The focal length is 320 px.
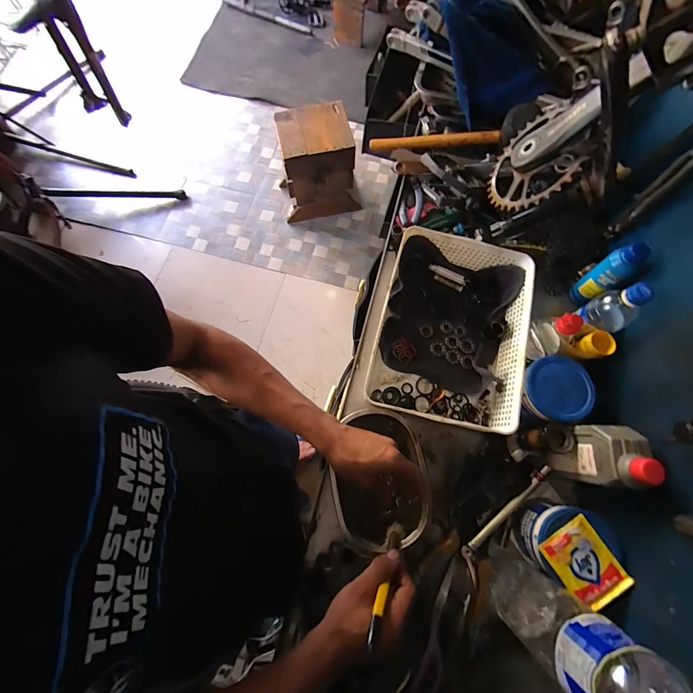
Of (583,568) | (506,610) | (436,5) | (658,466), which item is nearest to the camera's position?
(658,466)

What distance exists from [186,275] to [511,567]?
1.685 metres

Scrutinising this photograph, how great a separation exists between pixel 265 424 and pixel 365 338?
0.851ft

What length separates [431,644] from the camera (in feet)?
1.562

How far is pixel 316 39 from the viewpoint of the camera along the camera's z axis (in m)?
2.002

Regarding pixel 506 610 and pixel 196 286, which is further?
pixel 196 286

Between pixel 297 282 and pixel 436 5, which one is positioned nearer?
pixel 436 5

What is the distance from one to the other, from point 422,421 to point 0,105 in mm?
2737

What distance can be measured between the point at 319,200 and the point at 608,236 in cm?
126.7

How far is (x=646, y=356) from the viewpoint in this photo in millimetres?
494

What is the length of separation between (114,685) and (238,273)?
156.0cm

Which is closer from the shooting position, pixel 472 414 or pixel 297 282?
pixel 472 414

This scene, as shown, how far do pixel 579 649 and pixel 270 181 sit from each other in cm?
193.4

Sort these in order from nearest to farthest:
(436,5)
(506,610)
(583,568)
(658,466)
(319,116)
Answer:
(658,466), (583,568), (506,610), (436,5), (319,116)

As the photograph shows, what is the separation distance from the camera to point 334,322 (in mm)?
1534

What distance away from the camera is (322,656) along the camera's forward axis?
1.156 ft

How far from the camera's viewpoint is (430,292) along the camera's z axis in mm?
637

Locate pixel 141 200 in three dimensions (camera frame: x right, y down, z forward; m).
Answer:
(-1.057, -0.754, 1.653)

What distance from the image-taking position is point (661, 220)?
53.2 centimetres

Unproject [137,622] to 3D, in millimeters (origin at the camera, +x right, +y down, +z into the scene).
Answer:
(-147, 194, 225)

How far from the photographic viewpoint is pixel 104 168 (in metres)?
1.704

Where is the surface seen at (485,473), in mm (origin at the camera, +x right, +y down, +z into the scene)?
(226, 206, 522)

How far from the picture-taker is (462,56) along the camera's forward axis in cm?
61.1
